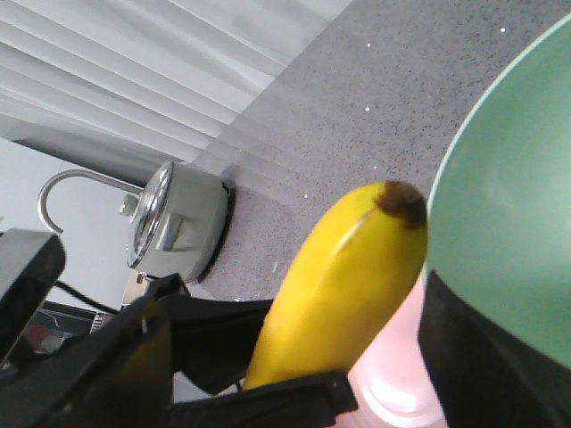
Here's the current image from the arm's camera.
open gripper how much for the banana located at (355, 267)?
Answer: 3.7 cm
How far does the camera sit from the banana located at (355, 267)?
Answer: 13.2 cm
